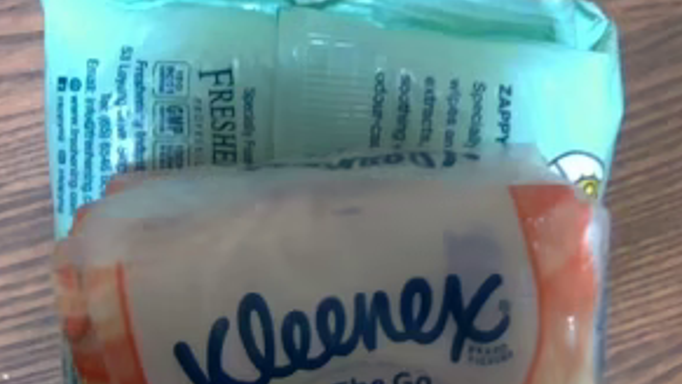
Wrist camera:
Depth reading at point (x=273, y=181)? 8.5 centimetres
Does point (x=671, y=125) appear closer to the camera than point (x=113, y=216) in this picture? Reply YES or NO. NO
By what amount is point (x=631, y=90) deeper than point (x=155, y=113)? 11.3 centimetres
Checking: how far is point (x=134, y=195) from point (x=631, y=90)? 16.1 centimetres
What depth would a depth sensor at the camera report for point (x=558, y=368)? 8.2 centimetres
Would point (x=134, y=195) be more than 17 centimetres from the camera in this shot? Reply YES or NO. NO
